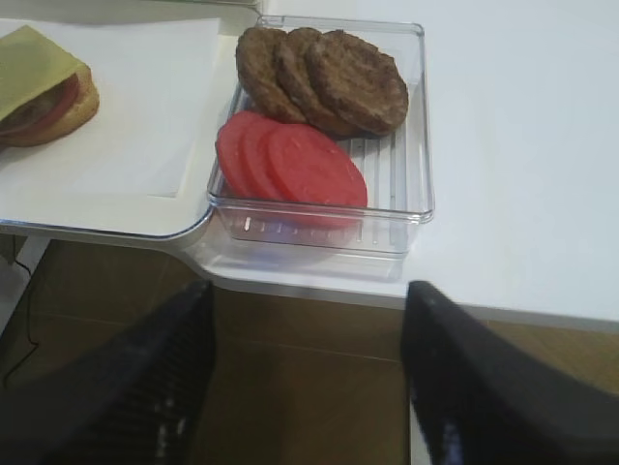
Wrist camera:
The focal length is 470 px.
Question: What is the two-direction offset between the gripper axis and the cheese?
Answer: Roughly 8.1 inches to the left and 1.7 inches up.

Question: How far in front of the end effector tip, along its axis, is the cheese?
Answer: 10.6 inches forward.

